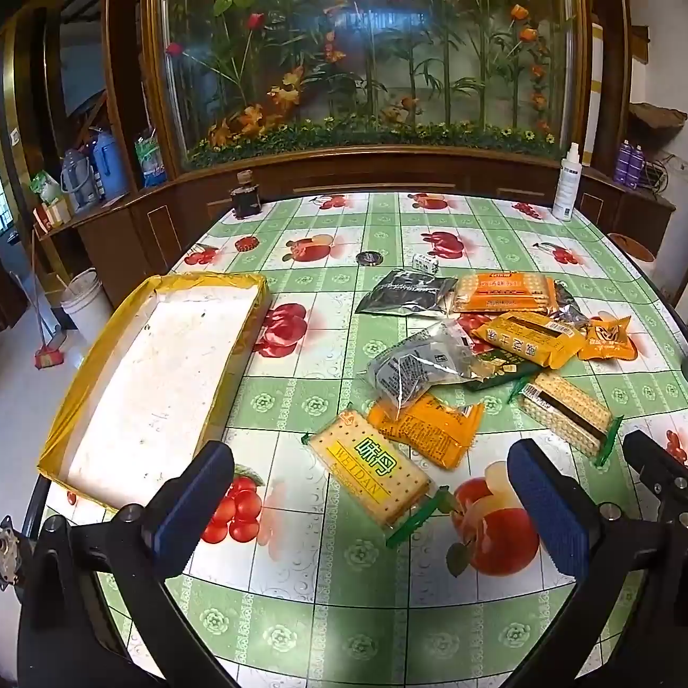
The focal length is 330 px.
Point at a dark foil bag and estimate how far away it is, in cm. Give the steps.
Pixel: (407, 297)
Edge pixels: (371, 290), (452, 295)
Size in pixels = √((452 − 371)² + (295 − 290)²) = 81 px
Real size ≈ 8.8 cm
Distance from the camera = focal length × real size ÷ size in pixels = 330 × 8.8 ÷ 81 = 35.9 cm
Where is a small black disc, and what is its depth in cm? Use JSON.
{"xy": [369, 258], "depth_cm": 43.9}
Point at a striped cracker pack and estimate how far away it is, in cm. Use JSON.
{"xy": [566, 413], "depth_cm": 23.3}
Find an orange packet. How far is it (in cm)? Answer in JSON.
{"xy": [428, 429], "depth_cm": 23.0}
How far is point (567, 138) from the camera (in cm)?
102.1
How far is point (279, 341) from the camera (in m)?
0.333
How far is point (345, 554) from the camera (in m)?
0.186
